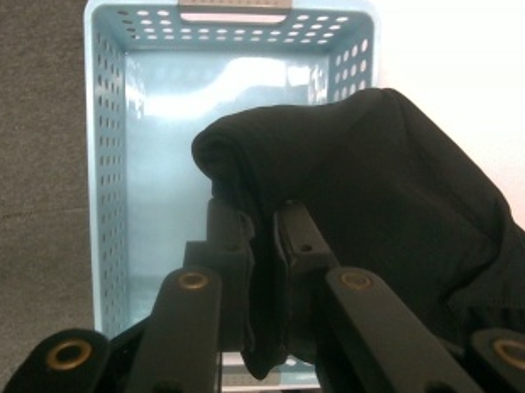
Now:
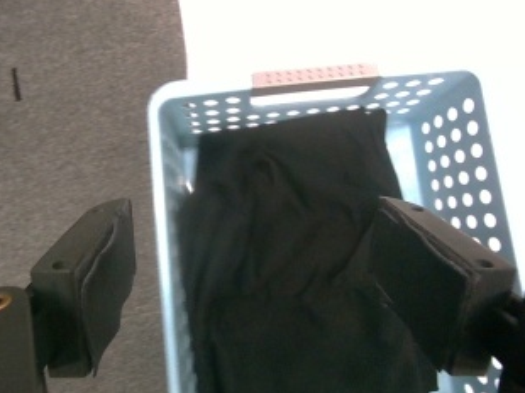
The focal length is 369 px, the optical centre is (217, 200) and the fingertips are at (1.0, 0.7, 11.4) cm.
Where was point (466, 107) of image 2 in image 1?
[363, 46]
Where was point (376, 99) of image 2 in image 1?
[294, 28]
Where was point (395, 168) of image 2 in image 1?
[308, 96]
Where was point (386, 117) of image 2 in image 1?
[307, 46]
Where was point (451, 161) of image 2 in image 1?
[347, 93]
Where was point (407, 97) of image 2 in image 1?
[322, 30]
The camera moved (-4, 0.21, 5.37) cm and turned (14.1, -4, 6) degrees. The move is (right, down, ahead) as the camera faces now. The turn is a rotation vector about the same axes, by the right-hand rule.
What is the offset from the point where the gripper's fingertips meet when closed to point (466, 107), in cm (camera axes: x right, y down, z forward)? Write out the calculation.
Match in image 1: (363, 46)
Lens distortion: small
With the camera's turn undone = (363, 46) rotated by (-14.1, 4, -6) degrees = (370, 127)
Disparity in x = 370 − 466 = -96 px
Pixels from centre = 370 − 217 = 153 px
Depth = (focal length × move right − pixels from centre × move ahead) ÷ disparity = (369 × (-4) − 153 × 5.37) ÷ (-96) = (-1476 − 821.61) ÷ (-96) = -2297.61 ÷ (-96) = 23.9 cm
Right of the camera ≈ 16.3 cm
Down from the camera ≈ -6.1 cm
Offset = (right, down, depth) − fingertips = (16.3, -6.1, 23.9) − (1.0, 0.7, 11.4) = (15.3, -6.8, 12.5) cm
Between the fingers? no
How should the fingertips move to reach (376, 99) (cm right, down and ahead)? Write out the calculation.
Match in image 1: (294, 28)
Lens distortion: small
With the camera's turn undone = (294, 28) rotated by (-14.1, 4, -6) degrees = (301, 120)
Disparity in x = 301 − 376 = -75 px
Pixels from centre = 301 − 217 = 84 px
Depth = (focal length × move right − pixels from centre × move ahead) ÷ disparity = (369 × (-4) − 84 × 5.37) ÷ (-75) = (-1476 − 451.08) ÷ (-75) = -1927.08 ÷ (-75) = 25.7 cm
Right of the camera = (x − centre x) × depth ÷ focal length = (376 − 217) × 25.7 ÷ 369 = 11.1 cm
Down from the camera = (y − centre y) × depth ÷ focal length = (99 − 200) × 25.7 ÷ 369 = -7.0 cm
Offset = (right, down, depth) − fingertips = (11.1, -7.0, 25.7) − (1.0, 0.7, 11.4) = (10.1, -7.7, 14.3) cm
Between the fingers? no
